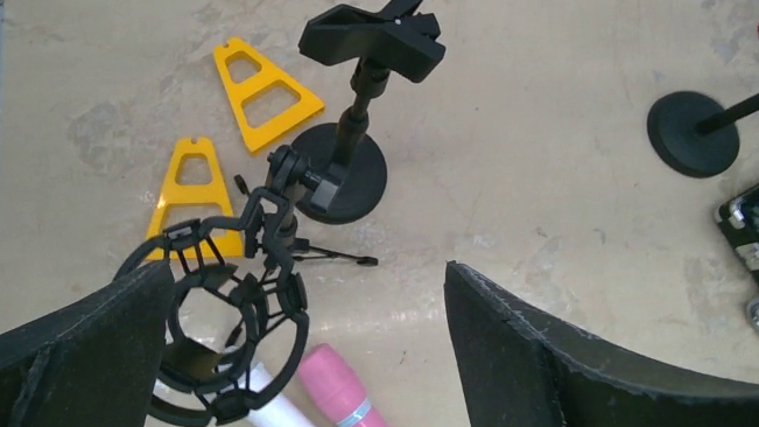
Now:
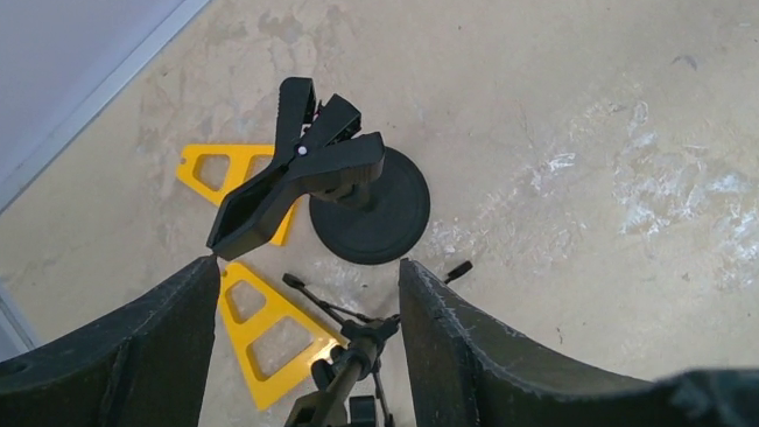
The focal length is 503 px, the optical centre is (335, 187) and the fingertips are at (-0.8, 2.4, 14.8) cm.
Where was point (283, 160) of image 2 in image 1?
[383, 17]
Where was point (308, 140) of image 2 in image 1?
[403, 20]
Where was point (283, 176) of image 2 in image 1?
[377, 24]
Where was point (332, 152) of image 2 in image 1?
[419, 36]
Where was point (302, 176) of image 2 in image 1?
[390, 34]
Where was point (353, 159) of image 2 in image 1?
[430, 50]
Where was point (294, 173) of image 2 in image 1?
[386, 28]
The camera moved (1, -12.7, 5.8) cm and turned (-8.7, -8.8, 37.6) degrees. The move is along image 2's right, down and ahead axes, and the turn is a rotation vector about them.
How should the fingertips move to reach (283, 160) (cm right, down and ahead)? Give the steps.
Same point in image 1: (383, 17)
Lens distortion: small
Without the rotation = (383, 17) rotated by (8.7, 8.8, -37.6) degrees = (313, -89)
Shift in y = -89 − 160 = -249 px
Pixels from centre = -89 − 187 = -276 px
Depth = (focal length × move down − pixels from centre × move ahead) / shift = (503 × (-12.7) − (-276) × 5.8) / (-249) = (-6388.1 − (-1600.8)) / (-249) = -4787.3 / (-249) = 19.2 cm
Right of the camera = (x − centre x) × depth / focal length = (283 − 335) × 19.2 / 503 = -2.0 cm
Down from the camera = (y − centre y) × depth / focal length = (160 − 187) × 19.2 / 503 = -1.0 cm
Offset = (right, down, depth) − fingertips = (-2.0, -1.0, 19.2) − (-0.8, 2.4, 14.8) = (-1.2, -3.4, 4.4) cm
Would the fingertips close on that exact spot? no
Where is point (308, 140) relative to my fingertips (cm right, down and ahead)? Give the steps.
Same point in image 1: (403, 20)
Lens distortion: small
Without the rotation = (403, 20) rotated by (8.7, 8.8, -37.6) degrees = (332, -101)
Shift in y = -101 − 140 = -241 px
Pixels from centre = -101 − 187 = -288 px
Depth = (focal length × move down − pixels from centre × move ahead) / shift = (503 × (-12.7) − (-288) × 5.8) / (-241) = (-6388.1 − (-1670.4)) / (-241) = -4717.7 / (-241) = 19.6 cm
Right of the camera = (x − centre x) × depth / focal length = (308 − 335) × 19.6 / 503 = -1.1 cm
Down from the camera = (y − centre y) × depth / focal length = (140 − 187) × 19.6 / 503 = -1.8 cm
Offset = (right, down, depth) − fingertips = (-1.1, -1.8, 19.6) − (-0.8, 2.4, 14.8) = (-0.3, -4.2, 4.8) cm
Would the fingertips close on that exact spot? no
